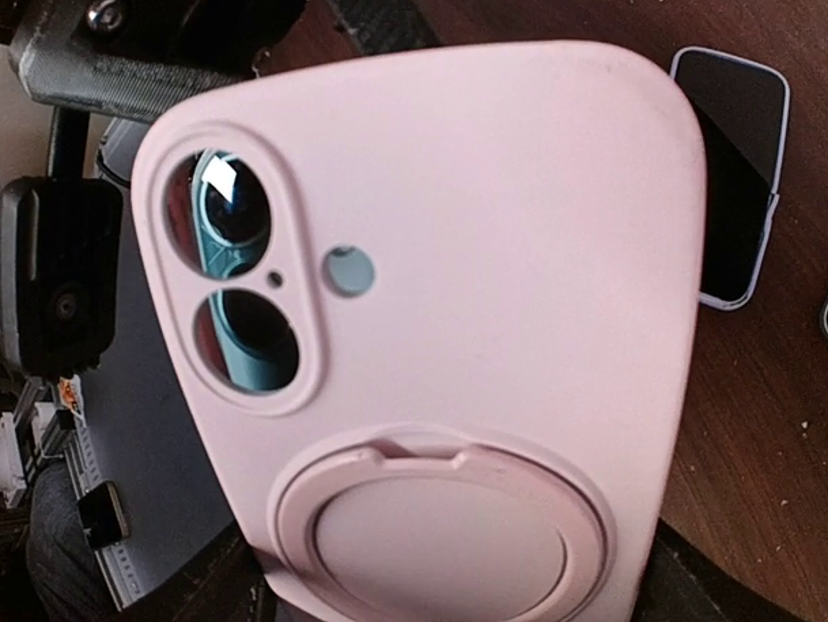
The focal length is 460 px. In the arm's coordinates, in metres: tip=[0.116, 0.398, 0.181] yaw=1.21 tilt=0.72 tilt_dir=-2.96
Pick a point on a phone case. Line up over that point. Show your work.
Phone case: pixel (458, 459)
Going straight down, the gripper lands at: (447, 539)
Error right in the image: about 0.017 m
Error up in the image: about 0.025 m
Image right, in the arm's axes = (cos(yaw), sin(yaw)) = (cos(1.21), sin(1.21)) = (0.353, 0.936)
Image up, in the arm's axes = (-sin(yaw), cos(yaw)) = (-0.936, 0.353)
Move = error right * image right + error up * image up = 0.017 * (0.353, 0.936) + 0.025 * (-0.936, 0.353) = (-0.017, 0.025) m
Target = tip + move = (0.116, 0.398) + (-0.017, 0.025) = (0.099, 0.423) m
Distance to move = sqrt((-0.017)^2 + 0.025^2) = 0.030 m
Already lined up (within 0.02 m)? 0.030 >= 0.02, so no
